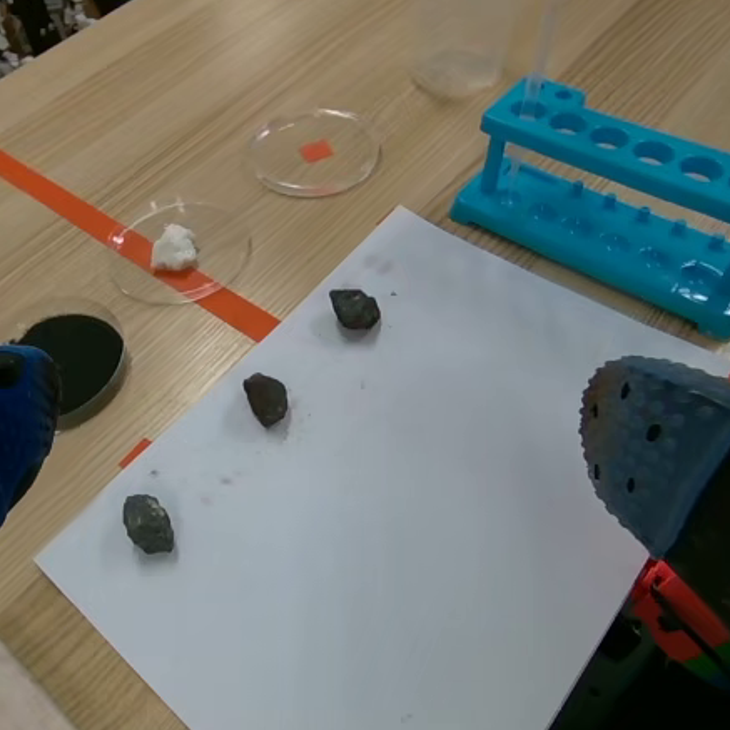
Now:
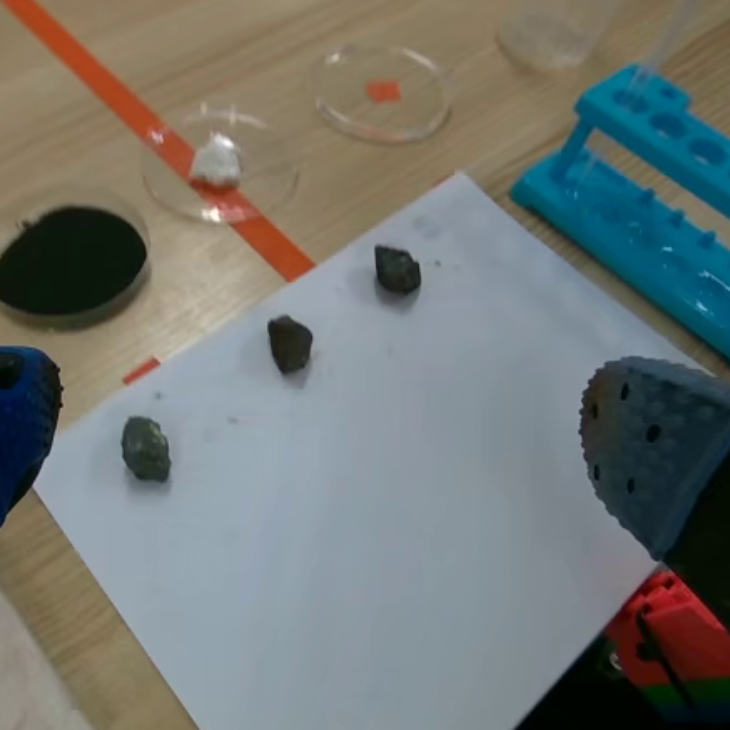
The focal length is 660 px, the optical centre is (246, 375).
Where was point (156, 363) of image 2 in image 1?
[147, 443]
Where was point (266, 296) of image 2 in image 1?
[239, 360]
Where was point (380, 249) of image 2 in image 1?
[334, 293]
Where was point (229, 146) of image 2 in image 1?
[182, 232]
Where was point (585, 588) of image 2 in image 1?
[594, 572]
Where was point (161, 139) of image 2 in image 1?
[121, 240]
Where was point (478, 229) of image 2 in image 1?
[426, 254]
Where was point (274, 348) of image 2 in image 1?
[253, 405]
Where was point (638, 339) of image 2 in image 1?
[604, 324]
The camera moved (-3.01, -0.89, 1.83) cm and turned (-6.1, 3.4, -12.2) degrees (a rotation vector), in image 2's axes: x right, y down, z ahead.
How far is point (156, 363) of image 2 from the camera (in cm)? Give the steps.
Match in image 1: (147, 443)
Lens distortion: small
Corrected for the turn = (147, 443) rotated by (6.1, -3.4, 12.2) degrees = (102, 347)
Parallax in x = 102 - 156 = -54 px
Pixels from centre = 102 - 246 = -144 px
Depth = (focal length * move right - pixels from centre * move ahead) / parallax = (660 * (-3.01) - (-144) * 1.83) / (-54) = (-1986.6 - (-263.52)) / (-54) = -1723.08 / (-54) = 31.9 cm
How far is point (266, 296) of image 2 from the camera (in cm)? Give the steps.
Match in image 1: (239, 360)
Lens distortion: small
Corrected for the turn = (239, 360) rotated by (6.1, -3.4, 12.2) degrees = (211, 284)
Parallax in x = 211 - 266 = -55 px
Pixels from centre = 211 - 246 = -35 px
Depth = (focal length * move right - pixels from centre * move ahead) / parallax = (660 * (-3.01) - (-35) * 1.83) / (-55) = (-1986.6 - (-64.05)) / (-55) = -1922.55 / (-55) = 35.0 cm
